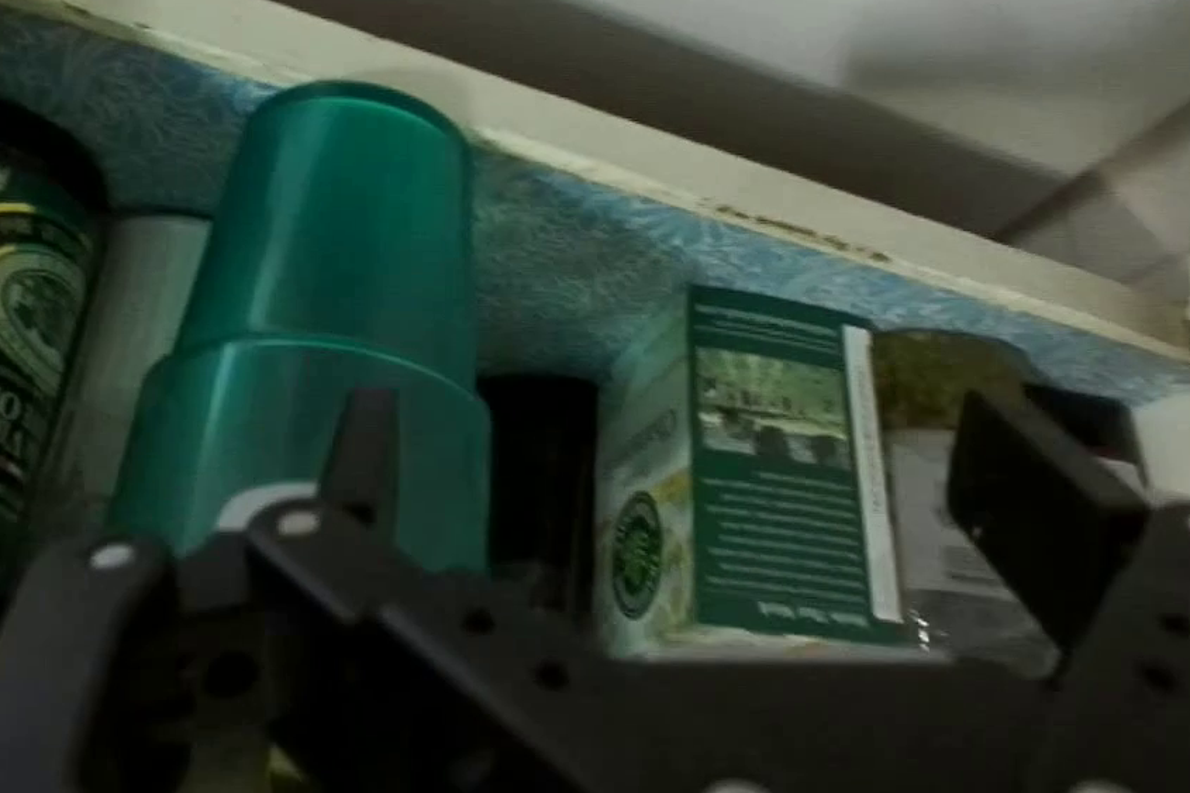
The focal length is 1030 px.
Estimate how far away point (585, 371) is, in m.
0.41
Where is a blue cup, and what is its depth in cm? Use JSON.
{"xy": [355, 238], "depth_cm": 23.6}
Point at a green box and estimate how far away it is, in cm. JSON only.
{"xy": [792, 492], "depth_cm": 31.5}
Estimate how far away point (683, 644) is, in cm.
30.5
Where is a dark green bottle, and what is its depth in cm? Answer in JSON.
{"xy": [20, 324], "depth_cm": 25.8}
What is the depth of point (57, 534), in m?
0.27
